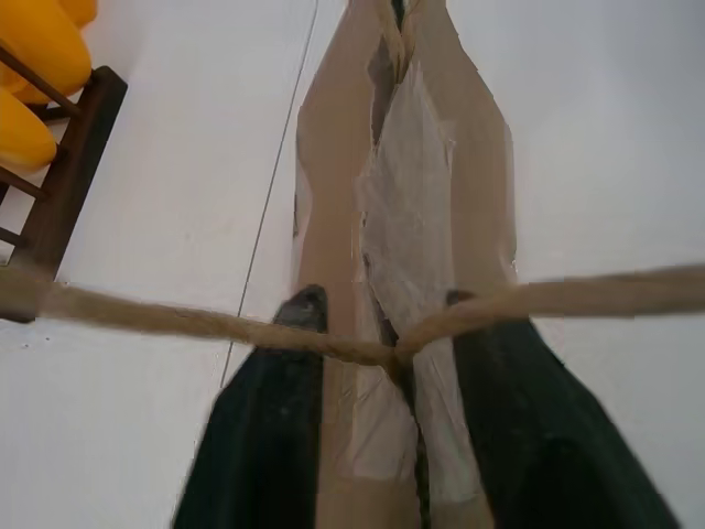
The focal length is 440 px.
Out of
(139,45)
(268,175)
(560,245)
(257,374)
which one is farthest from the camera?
(139,45)

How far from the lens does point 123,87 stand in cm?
37.6

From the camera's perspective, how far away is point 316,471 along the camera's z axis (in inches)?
2.66

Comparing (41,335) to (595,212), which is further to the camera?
(41,335)

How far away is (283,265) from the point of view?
0.814 ft

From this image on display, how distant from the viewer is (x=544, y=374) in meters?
0.065

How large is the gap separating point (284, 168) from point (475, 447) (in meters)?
0.233

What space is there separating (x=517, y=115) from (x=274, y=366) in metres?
0.213

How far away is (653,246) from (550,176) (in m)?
0.055

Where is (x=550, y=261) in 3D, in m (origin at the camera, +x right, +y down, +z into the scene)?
(0.090, -0.003, 0.200)

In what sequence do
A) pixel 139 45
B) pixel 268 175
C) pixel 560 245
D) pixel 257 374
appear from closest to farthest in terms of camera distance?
pixel 257 374
pixel 560 245
pixel 268 175
pixel 139 45

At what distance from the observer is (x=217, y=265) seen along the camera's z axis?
0.264 metres

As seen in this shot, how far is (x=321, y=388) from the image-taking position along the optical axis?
0.073 metres

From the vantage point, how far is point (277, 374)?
0.067 meters

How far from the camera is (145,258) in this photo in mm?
285

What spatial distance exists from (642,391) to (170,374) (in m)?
0.226

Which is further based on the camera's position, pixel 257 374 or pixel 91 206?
pixel 91 206

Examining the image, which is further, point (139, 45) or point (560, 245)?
point (139, 45)

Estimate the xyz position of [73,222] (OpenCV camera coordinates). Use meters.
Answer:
(-0.206, -0.034, 0.323)

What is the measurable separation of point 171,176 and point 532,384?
30.1 cm

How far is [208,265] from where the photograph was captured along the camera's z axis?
0.266 metres

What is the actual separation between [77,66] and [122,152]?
6.9 centimetres

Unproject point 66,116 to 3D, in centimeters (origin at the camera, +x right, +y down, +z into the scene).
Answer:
(-23.9, -12.7, 36.6)
